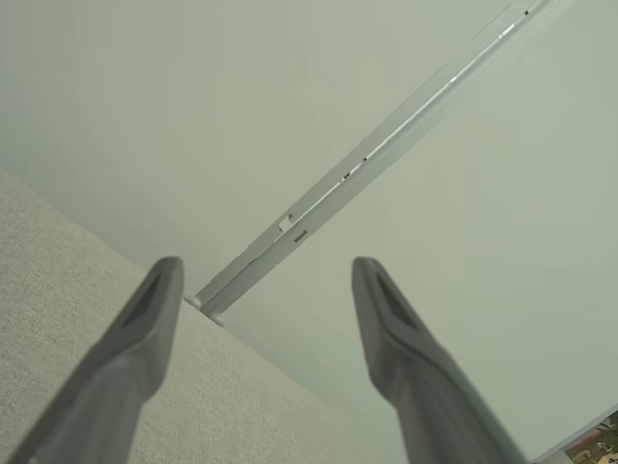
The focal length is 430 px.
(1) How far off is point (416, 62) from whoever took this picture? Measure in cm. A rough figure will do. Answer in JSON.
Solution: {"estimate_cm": 76}
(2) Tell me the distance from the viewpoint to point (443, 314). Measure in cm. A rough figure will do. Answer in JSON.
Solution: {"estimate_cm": 100}
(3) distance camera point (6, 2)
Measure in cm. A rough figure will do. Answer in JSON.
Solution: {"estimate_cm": 56}
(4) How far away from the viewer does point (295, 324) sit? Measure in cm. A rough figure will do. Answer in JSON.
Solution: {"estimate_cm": 92}
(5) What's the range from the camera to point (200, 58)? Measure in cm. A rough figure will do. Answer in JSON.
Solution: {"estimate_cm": 66}
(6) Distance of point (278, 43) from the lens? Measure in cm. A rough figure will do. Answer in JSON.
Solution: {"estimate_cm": 69}
